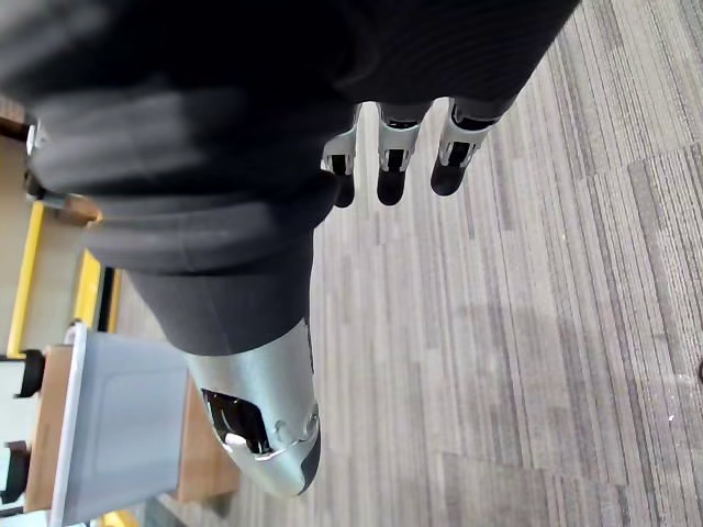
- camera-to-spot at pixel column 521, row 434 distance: 21 inches
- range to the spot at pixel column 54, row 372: 36 inches
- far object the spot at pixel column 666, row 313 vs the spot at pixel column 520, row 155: the spot at pixel column 520, row 155
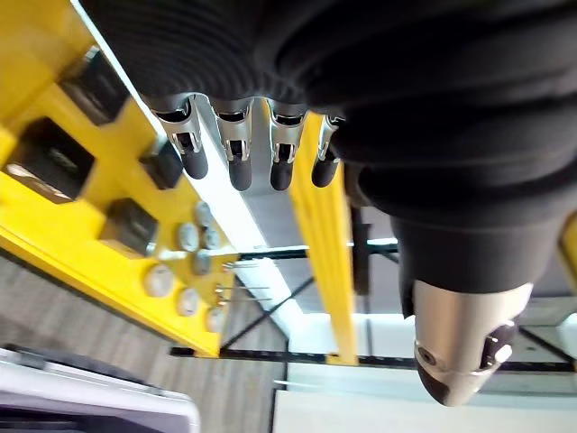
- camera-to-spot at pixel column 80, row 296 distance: 31 inches
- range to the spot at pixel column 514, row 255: 2 inches
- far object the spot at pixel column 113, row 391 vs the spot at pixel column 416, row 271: the spot at pixel column 113, row 391
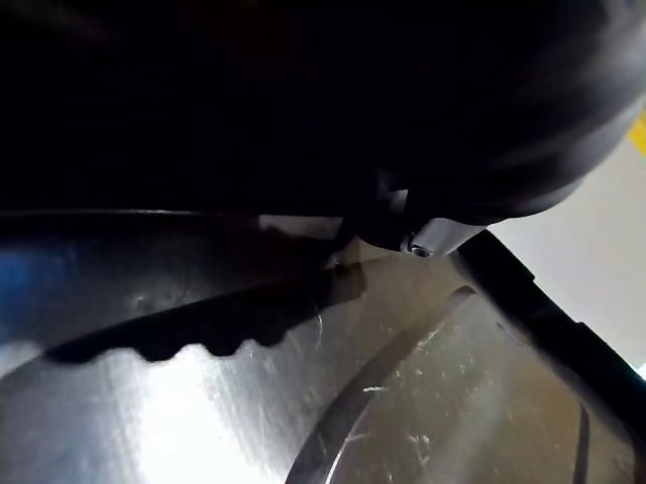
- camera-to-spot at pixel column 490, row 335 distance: 5 inches
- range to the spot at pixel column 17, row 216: 3 inches
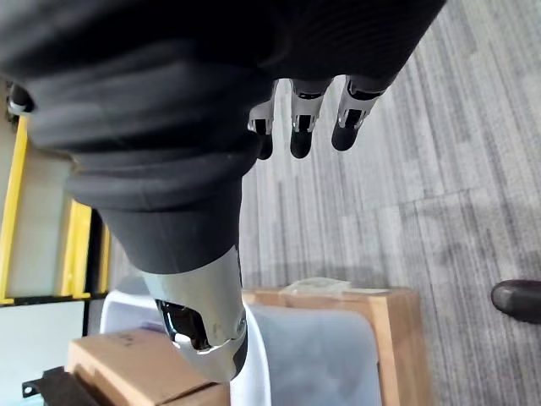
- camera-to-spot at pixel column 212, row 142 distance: 2 inches
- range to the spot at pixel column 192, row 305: 3 inches
